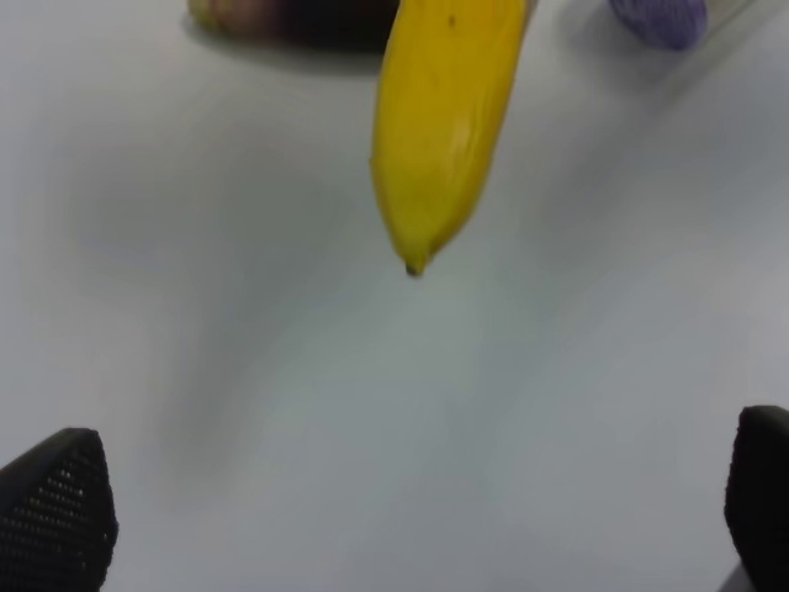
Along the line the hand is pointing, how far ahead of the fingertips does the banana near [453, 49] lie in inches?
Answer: 2.7 in
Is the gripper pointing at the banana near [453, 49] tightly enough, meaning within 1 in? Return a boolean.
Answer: False
